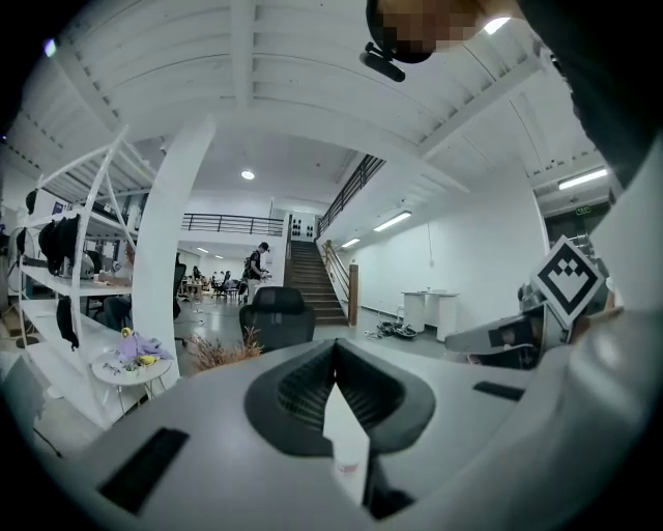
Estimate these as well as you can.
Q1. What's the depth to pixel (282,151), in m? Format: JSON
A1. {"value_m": 4.339}

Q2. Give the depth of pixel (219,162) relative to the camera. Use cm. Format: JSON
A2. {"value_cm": 425.0}

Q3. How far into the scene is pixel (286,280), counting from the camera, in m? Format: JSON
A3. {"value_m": 2.667}

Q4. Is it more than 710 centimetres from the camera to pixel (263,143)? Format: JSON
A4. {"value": false}

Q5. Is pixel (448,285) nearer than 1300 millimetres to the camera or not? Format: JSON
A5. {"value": false}

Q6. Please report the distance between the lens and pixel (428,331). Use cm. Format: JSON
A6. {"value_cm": 246.9}

